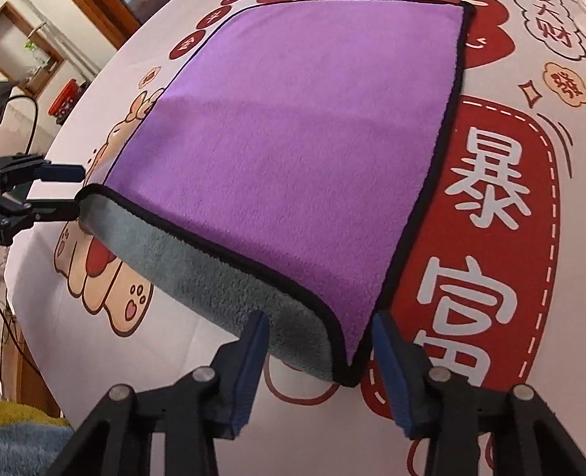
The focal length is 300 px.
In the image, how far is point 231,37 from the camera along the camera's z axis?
0.913 ft

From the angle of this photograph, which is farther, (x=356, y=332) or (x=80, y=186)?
(x=80, y=186)

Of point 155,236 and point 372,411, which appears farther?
point 155,236

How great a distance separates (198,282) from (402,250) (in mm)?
112

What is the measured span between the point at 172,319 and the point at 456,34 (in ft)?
1.05

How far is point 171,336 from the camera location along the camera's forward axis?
0.594 ft

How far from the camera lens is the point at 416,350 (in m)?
0.09

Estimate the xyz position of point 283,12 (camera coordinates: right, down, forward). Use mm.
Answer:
(-17, -259, 265)

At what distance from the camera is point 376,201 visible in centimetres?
15.9

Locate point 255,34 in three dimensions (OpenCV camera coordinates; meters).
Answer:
(-0.046, -0.220, 0.262)

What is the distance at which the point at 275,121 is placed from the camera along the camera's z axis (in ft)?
0.67

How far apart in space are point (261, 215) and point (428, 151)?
0.11 m

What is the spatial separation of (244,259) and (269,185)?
6.0cm

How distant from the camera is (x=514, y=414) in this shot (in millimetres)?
50

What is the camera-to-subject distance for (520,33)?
166 mm

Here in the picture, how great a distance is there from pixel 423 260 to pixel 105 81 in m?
0.59

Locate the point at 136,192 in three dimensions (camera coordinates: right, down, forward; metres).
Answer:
(-0.141, -0.041, 0.235)

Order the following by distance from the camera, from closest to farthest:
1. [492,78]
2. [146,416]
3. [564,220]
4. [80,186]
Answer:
[146,416] → [564,220] → [492,78] → [80,186]

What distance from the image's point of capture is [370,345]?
0.449 ft

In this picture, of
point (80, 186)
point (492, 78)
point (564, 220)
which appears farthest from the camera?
point (80, 186)

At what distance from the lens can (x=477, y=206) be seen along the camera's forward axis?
0.14 metres

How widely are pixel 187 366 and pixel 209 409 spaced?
0.12 meters
